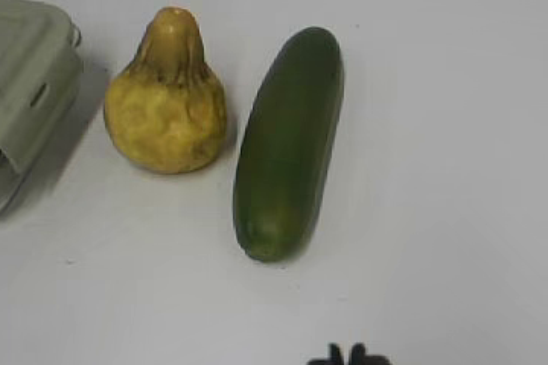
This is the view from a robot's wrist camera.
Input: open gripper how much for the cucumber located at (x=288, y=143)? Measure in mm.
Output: 52 mm
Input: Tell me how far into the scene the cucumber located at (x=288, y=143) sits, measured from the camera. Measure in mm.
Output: 407 mm
